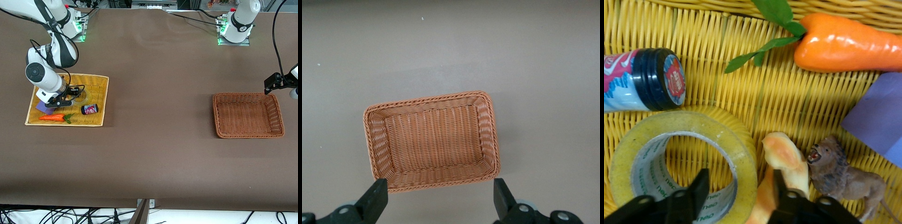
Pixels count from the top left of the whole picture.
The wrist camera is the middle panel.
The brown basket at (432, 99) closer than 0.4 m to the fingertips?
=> Yes
